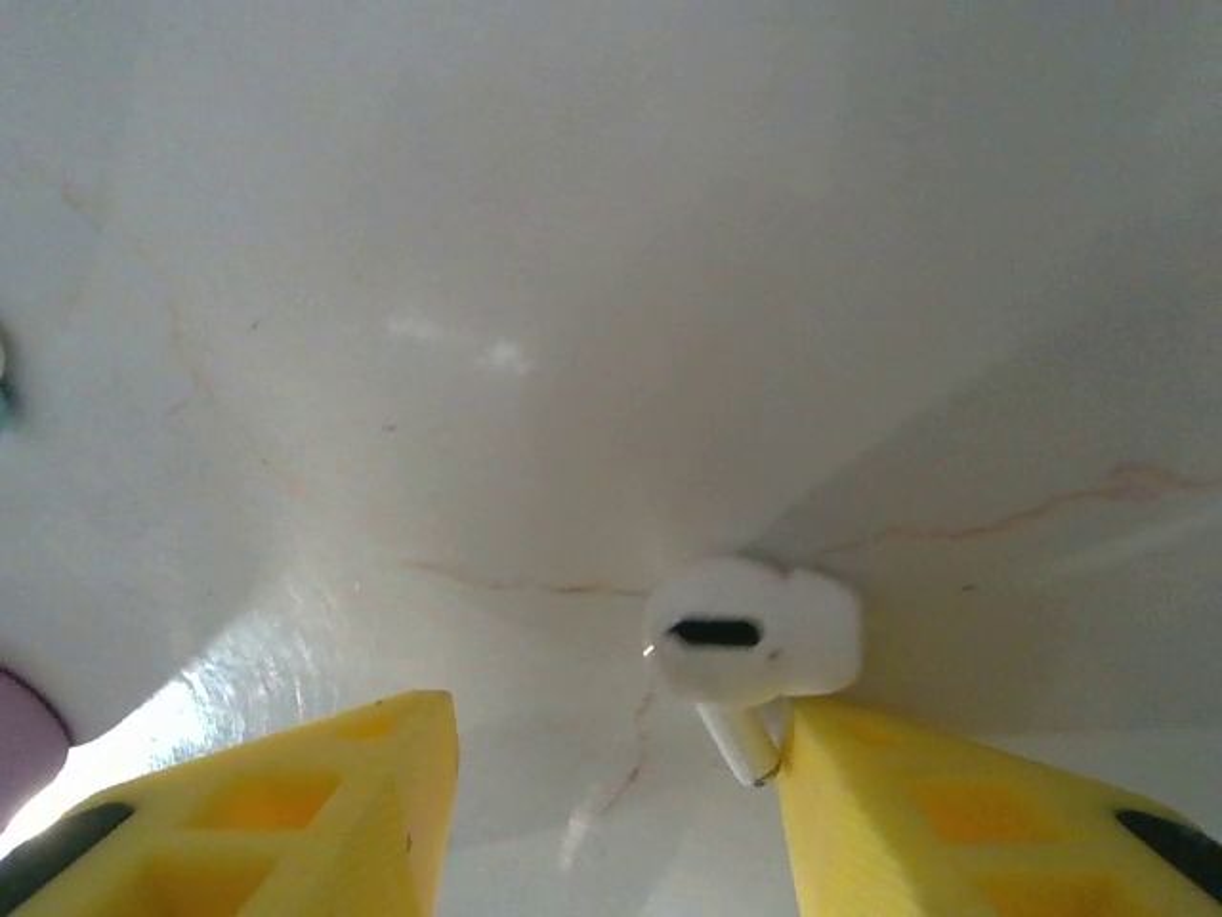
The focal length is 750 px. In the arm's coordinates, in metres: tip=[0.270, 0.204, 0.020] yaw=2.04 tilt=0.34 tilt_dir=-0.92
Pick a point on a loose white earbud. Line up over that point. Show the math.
Loose white earbud: at (749, 637)
Where the gripper would land: (634, 687)
Gap right in the picture ≈ 0.014 m
Gap up in the picture ≈ 0.019 m
Picture right, in the arm's axes = (cos(yaw), sin(yaw)) = (cos(2.04), sin(2.04)) = (-0.452, 0.892)
Picture up, in the arm's axes = (-sin(yaw), cos(yaw)) = (-0.892, -0.452)
Move = gap right · picture right + gap up · picture up = 0.014 · (-0.452, 0.892) + 0.019 · (-0.892, -0.452) = (-0.023, 0.004) m
Target = tip + move = (0.270, 0.204) + (-0.023, 0.004) = (0.247, 0.208) m
Distance to move = √((-0.023)² + 0.004²) = 0.023 m
Lined up to begin with (within 0.02 m)? 0.023 ≥ 0.02, so no
